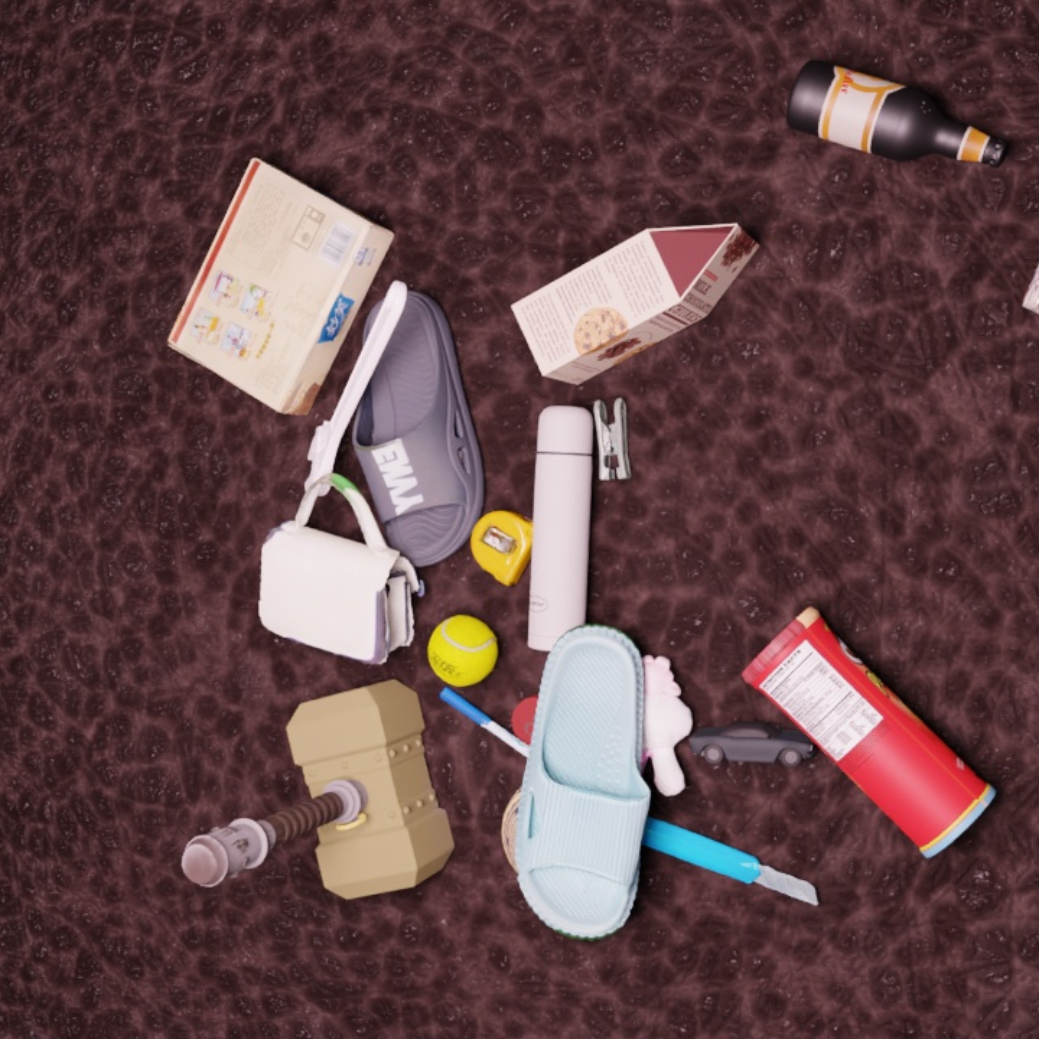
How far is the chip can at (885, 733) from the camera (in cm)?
112.0
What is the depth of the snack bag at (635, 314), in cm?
117.1
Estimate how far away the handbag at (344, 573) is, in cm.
127.6
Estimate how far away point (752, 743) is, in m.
1.155
